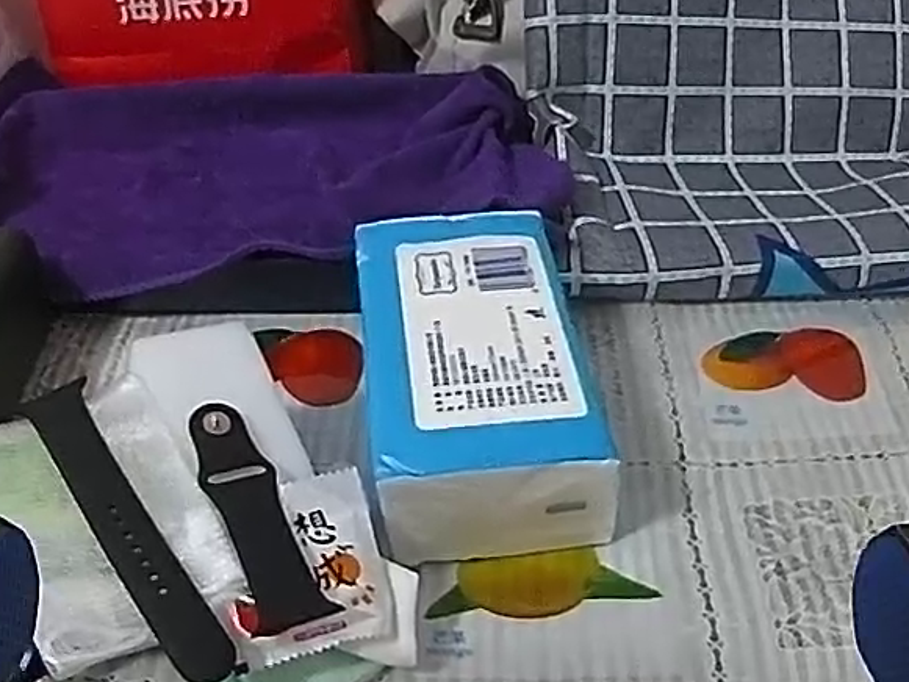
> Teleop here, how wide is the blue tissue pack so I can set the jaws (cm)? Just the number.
9.0
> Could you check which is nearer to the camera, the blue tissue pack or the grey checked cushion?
blue tissue pack
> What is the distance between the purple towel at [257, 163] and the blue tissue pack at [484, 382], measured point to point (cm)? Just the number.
30.3
